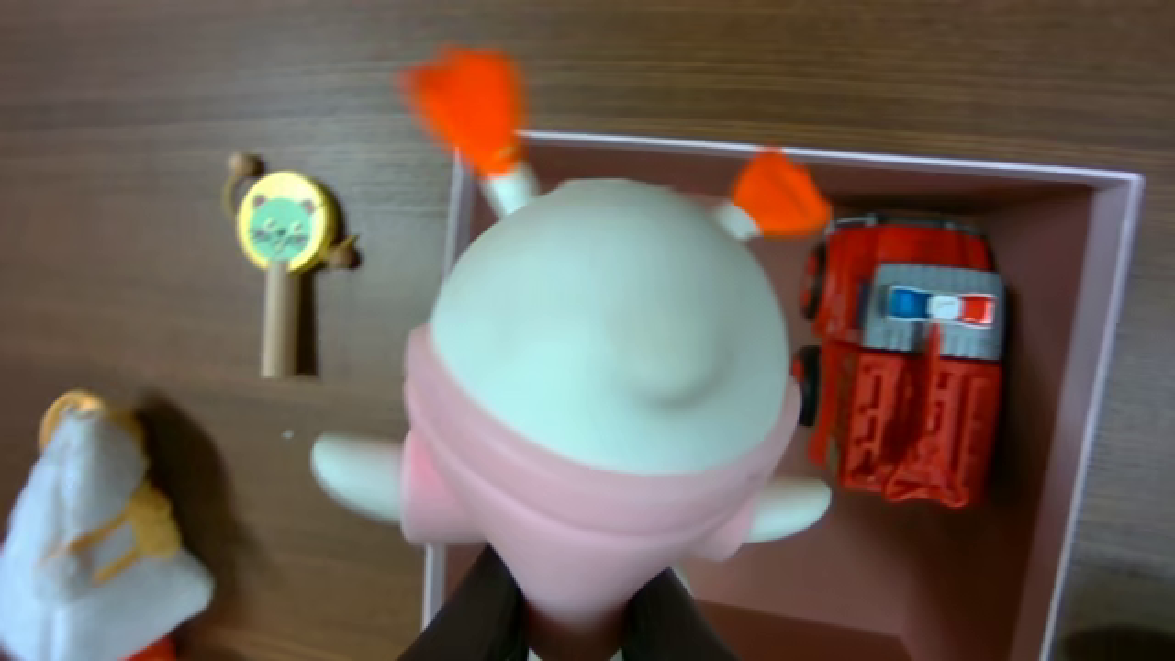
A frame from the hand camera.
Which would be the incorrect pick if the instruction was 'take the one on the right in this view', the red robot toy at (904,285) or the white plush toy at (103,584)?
the white plush toy
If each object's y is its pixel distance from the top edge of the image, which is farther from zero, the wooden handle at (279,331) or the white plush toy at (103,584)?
the white plush toy
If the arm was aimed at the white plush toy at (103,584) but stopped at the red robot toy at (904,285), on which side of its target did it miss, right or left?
right
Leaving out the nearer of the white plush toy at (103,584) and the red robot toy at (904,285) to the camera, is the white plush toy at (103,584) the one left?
yes
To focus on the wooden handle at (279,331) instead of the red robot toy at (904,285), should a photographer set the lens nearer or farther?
farther
